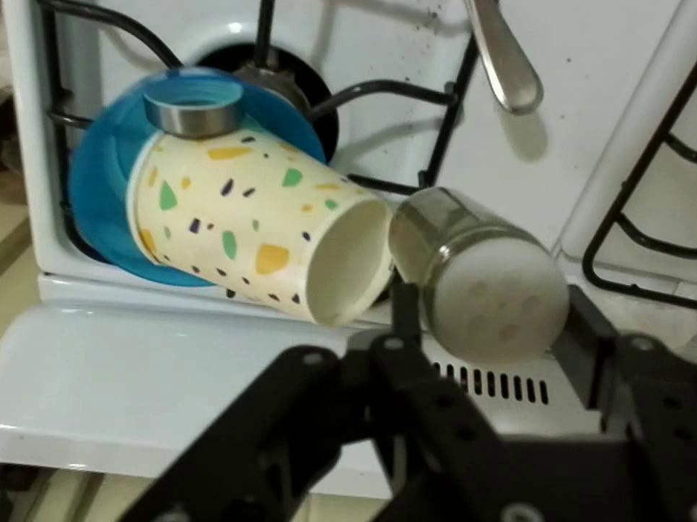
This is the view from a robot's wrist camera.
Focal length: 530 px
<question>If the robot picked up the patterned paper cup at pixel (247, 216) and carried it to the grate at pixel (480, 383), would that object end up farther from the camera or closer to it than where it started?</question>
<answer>farther</answer>
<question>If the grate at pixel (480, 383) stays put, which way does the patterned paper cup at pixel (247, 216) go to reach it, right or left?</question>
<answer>right</answer>
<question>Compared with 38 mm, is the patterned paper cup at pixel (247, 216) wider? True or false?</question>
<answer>true</answer>
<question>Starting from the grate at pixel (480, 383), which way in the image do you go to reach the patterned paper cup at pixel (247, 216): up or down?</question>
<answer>up</answer>
